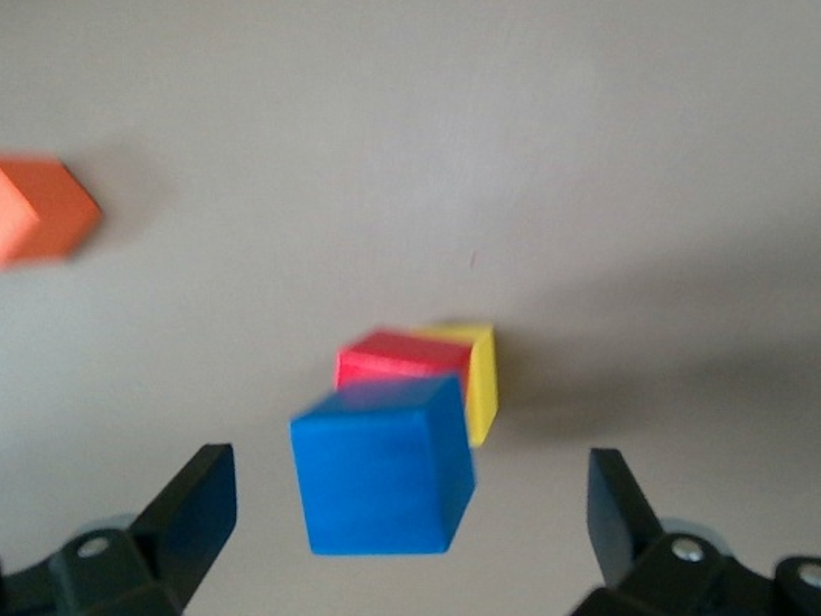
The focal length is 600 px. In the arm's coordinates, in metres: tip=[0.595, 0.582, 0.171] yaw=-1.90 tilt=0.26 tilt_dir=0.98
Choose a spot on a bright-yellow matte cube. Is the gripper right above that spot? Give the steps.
Bright-yellow matte cube: pixel (479, 335)
Where the gripper would land: (514, 338)
Gap right in the picture ≈ -0.014 m
Gap up in the picture ≈ 0.007 m
Picture right, in the arm's axes = (cos(yaw), sin(yaw)) = (cos(-1.90), sin(-1.90)) = (-0.323, -0.946)
Picture up, in the arm's axes = (-sin(yaw), cos(yaw)) = (0.946, -0.323)
Move = gap right * picture right + gap up * picture up = -0.014 * (-0.323, -0.946) + 0.007 * (0.946, -0.323) = (0.011, 0.011) m
New position = tip + move = (0.595, 0.582) + (0.011, 0.011) = (0.606, 0.593) m
Distance to move = sqrt(0.011^2 + 0.011^2) = 0.016 m
Lined up (within 0.02 m)? 0.016 < 0.02, so yes
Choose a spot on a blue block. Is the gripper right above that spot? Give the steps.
Blue block: pixel (383, 453)
Where the gripper would land: (514, 338)
Gap right in the picture ≈ -0.023 m
Gap up in the picture ≈ -0.011 m
Picture right, in the arm's axes = (cos(yaw), sin(yaw)) = (cos(-1.90), sin(-1.90)) = (-0.323, -0.946)
Picture up, in the arm's axes = (-sin(yaw), cos(yaw)) = (0.946, -0.323)
Move = gap right * picture right + gap up * picture up = -0.023 * (-0.323, -0.946) + (-0.011) * (0.946, -0.323) = (-0.003, 0.025) m
New position = tip + move = (0.595, 0.582) + (-0.003, 0.025) = (0.592, 0.607) m
Distance to move = sqrt((-0.003)^2 + 0.025^2) = 0.025 m
Lined up (within 0.02 m)? 0.025 >= 0.02, so no
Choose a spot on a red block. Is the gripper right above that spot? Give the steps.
Red block: pixel (386, 355)
Where the gripper would land: (514, 338)
Gap right in the picture ≈ -0.043 m
Gap up in the picture ≈ 0.009 m (measured parallel to the ground, though from here the point appears below the landing spot)
Picture right, in the arm's axes = (cos(yaw), sin(yaw)) = (cos(-1.90), sin(-1.90)) = (-0.323, -0.946)
Picture up, in the arm's axes = (-sin(yaw), cos(yaw)) = (0.946, -0.323)
Move = gap right * picture right + gap up * picture up = -0.043 * (-0.323, -0.946) + 0.009 * (0.946, -0.323) = (0.022, 0.038) m
New position = tip + move = (0.595, 0.582) + (0.022, 0.038) = (0.617, 0.620) m
Distance to move = sqrt(0.022^2 + 0.038^2) = 0.044 m
Lined up (within 0.02 m)? 0.044 >= 0.02, so no
